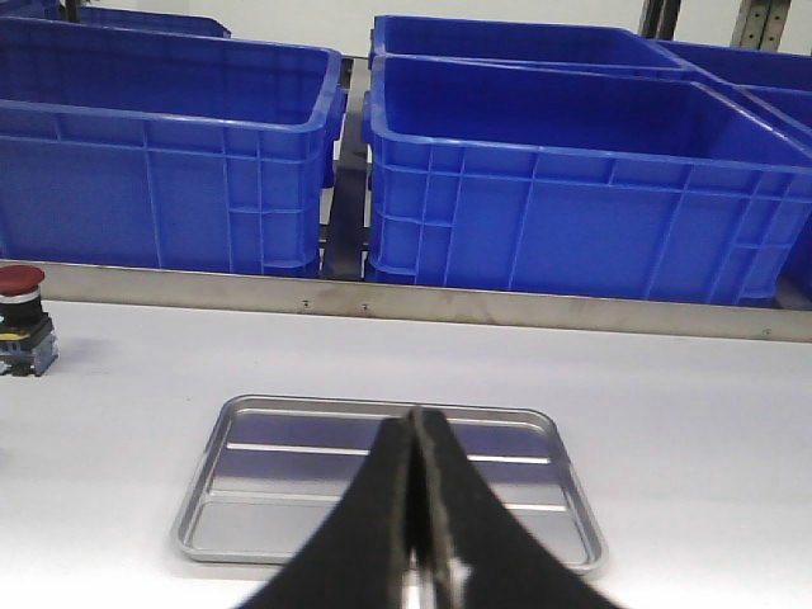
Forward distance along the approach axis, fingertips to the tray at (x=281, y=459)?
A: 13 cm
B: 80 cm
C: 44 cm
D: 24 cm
D
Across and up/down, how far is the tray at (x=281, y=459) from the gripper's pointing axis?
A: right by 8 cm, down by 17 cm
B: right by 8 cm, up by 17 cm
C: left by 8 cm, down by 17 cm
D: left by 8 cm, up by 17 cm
C
